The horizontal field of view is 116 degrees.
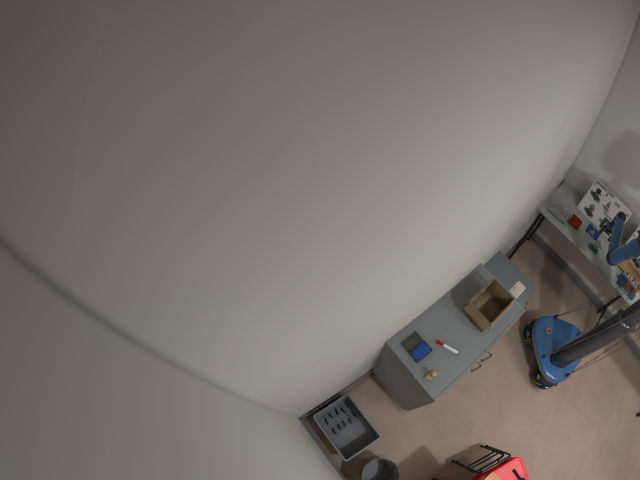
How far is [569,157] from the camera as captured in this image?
168.5 centimetres

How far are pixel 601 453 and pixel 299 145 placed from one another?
3337 mm

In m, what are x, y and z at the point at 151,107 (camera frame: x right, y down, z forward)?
(-0.135, -0.106, 0.213)

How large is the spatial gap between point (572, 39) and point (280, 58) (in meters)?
0.88

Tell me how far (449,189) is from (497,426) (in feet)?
7.25

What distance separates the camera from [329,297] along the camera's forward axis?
693mm

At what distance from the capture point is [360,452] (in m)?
1.74

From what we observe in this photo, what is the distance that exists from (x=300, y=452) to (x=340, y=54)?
4.399 ft

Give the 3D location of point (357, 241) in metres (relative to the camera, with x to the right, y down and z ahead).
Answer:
(0.069, 0.003, 0.583)

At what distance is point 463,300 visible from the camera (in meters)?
1.67

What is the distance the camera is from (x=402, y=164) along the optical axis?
489 millimetres

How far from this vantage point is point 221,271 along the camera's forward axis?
411 millimetres

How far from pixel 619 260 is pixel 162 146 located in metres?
2.11

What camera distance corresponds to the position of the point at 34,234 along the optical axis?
0.675 ft

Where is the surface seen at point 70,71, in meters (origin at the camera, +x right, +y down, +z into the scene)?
(-0.176, -0.119, 0.151)

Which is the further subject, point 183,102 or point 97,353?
point 97,353

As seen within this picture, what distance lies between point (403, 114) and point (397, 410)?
2.22m

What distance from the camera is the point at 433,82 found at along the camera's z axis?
388mm

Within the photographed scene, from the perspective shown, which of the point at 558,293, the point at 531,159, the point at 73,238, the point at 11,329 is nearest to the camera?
the point at 11,329

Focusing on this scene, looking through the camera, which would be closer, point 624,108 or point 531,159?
point 531,159

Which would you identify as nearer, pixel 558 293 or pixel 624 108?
pixel 624 108

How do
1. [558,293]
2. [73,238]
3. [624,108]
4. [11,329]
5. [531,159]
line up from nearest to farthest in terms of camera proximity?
1. [11,329]
2. [73,238]
3. [531,159]
4. [624,108]
5. [558,293]

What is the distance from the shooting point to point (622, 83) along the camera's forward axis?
126.6cm
